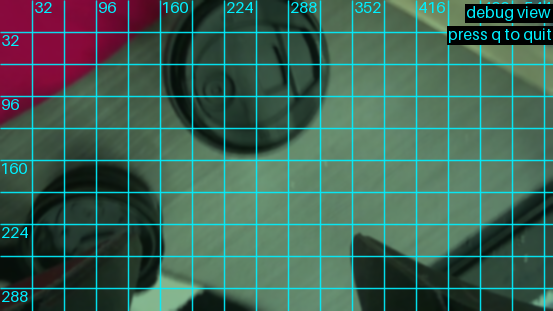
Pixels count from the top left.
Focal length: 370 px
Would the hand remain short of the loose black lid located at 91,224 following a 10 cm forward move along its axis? no
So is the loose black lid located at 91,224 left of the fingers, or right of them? left
